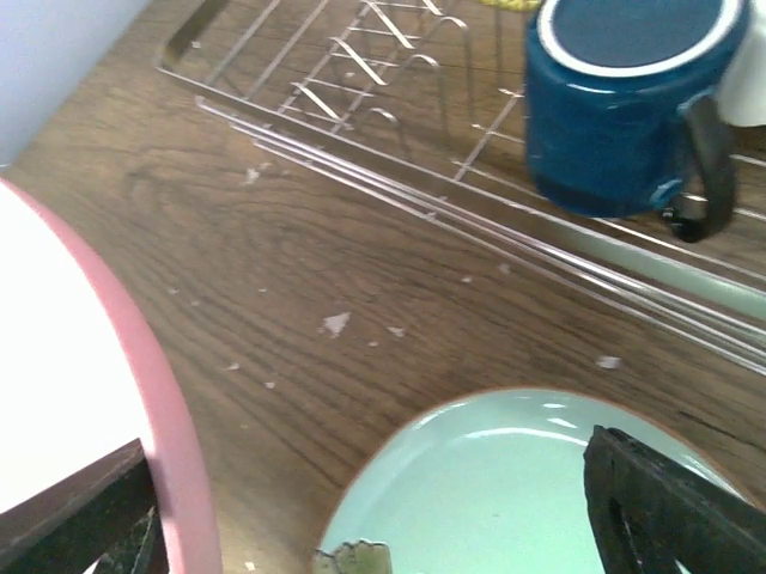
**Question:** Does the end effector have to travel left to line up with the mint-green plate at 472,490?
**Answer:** no

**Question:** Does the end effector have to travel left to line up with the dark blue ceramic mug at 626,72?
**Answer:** no

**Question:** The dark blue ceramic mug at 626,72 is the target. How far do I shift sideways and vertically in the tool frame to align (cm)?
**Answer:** 8.9 cm to the right, 7.1 cm up

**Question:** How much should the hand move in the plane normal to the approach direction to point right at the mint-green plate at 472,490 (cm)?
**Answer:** 3.9 cm to the right, 10.2 cm down

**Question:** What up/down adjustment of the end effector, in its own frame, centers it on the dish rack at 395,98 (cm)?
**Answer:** 5.1 cm up

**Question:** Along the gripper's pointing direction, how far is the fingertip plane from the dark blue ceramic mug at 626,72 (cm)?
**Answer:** approx. 12.0 cm

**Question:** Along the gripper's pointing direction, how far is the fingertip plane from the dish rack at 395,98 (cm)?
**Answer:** approx. 32.7 cm

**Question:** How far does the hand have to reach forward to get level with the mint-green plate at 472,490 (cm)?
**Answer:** approx. 8.1 cm

